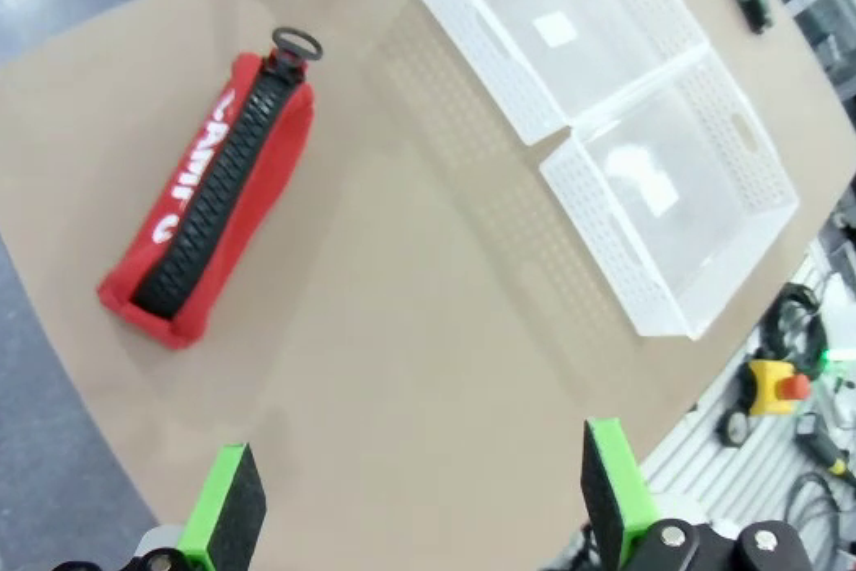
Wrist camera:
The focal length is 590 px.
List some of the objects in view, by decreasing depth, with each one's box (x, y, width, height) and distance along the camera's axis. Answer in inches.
white plastic basket: [541, 54, 256, 285], 23.2 in
red pencil case: [98, 28, 225, 319], 13.7 in

